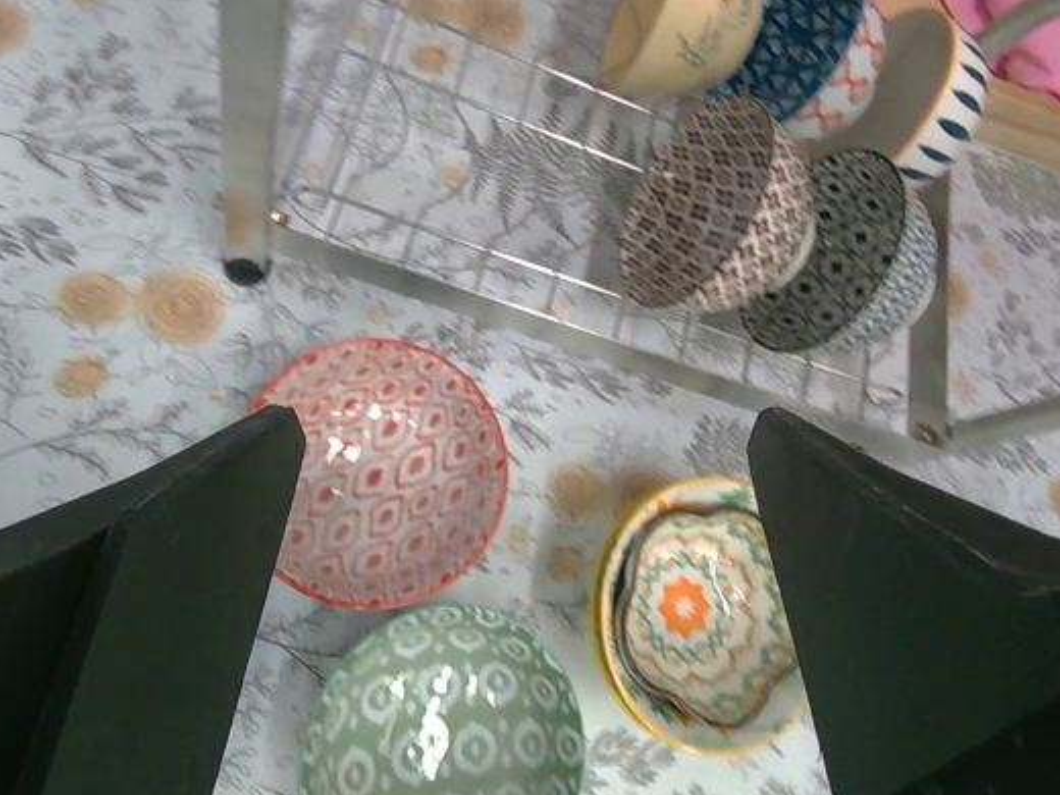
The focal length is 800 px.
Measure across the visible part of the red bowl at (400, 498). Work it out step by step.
Physical span ≈ 11.6 cm
Opposite edges: (367, 339), (404, 604)
Span in pixels = √((404 - 367)² + (604 - 339)²) = 268 px
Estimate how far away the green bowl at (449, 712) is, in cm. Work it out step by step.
Physical span ≈ 10.8 cm
Opposite edges: (316, 709), (577, 709)
Span in pixels = 577 - 316 = 261 px
Depth = focal length · physical span / span in pixels = 800 · 10.8 / 261 = 33.1 cm
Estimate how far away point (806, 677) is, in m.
0.124
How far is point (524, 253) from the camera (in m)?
0.460
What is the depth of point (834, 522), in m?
0.112
